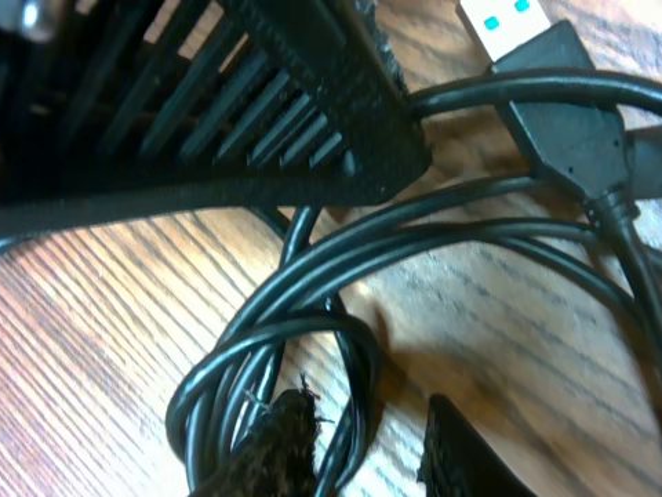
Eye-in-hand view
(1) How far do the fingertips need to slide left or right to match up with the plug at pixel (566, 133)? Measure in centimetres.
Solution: right by 3.2
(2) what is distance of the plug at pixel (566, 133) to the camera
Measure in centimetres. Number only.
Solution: 7.2
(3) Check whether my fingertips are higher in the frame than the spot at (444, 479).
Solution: yes
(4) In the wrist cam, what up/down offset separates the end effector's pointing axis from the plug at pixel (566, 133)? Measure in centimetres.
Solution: up by 5.8
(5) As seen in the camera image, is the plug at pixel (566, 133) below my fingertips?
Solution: no
